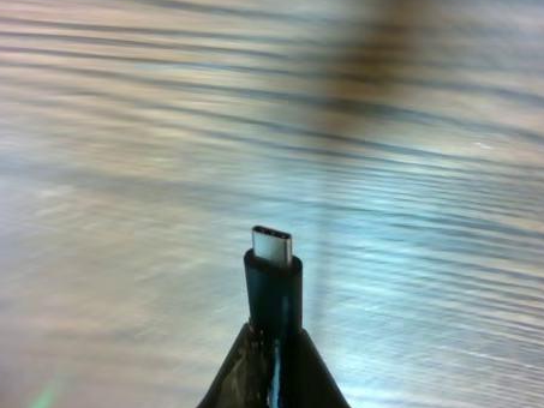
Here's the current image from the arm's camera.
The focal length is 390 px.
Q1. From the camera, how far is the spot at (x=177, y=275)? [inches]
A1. 6.3 in

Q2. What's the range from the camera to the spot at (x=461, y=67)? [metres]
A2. 0.094 m

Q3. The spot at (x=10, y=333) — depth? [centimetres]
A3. 22.1 cm

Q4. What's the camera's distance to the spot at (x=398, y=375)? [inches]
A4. 6.3 in

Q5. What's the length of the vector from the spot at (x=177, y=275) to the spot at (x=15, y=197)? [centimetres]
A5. 7.2 cm

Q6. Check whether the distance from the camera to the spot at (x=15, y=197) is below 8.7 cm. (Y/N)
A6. N

